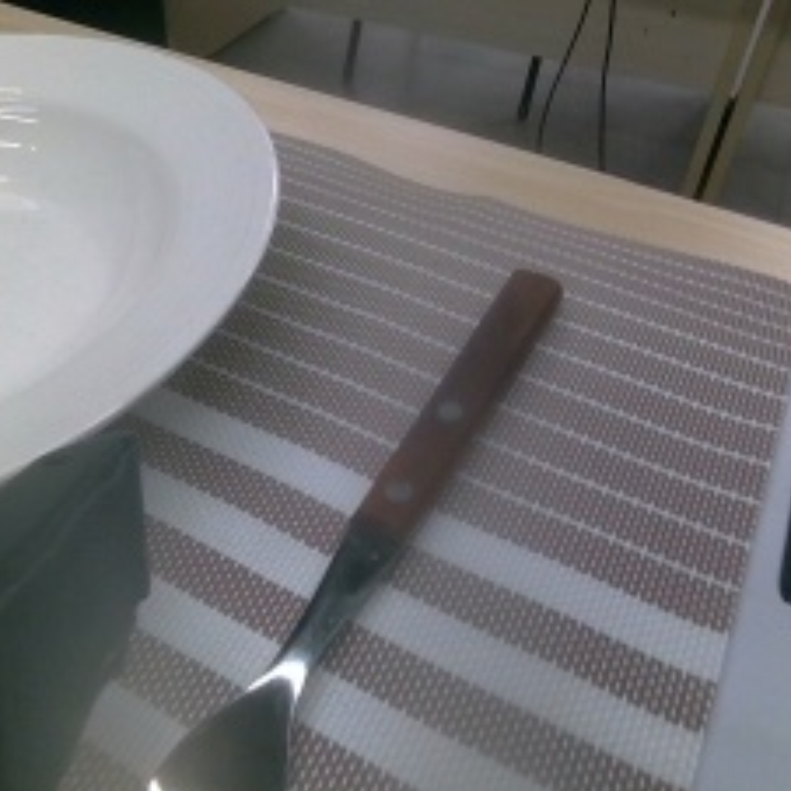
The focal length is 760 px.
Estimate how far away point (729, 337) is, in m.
0.221
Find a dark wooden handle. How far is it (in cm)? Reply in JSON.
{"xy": [491, 358], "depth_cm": 19.8}
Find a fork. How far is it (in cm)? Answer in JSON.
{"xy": [218, 785], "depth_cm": 13.8}
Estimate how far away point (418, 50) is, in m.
1.702
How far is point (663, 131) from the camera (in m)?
1.438
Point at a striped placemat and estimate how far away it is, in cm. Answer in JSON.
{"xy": [512, 691], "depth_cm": 15.0}
